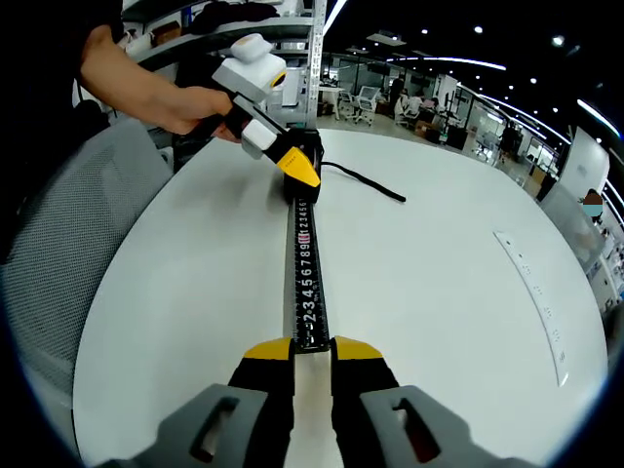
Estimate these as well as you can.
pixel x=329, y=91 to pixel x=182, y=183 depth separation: 3076 mm
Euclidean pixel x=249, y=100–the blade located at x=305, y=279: 199 mm
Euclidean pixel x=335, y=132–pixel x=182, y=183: 430 mm
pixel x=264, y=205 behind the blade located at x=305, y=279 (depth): 92 mm
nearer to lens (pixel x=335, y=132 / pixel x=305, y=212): pixel x=305, y=212
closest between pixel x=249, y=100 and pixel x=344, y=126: pixel x=249, y=100
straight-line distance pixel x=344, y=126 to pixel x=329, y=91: 913 mm
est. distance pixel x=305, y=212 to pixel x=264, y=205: 64 mm
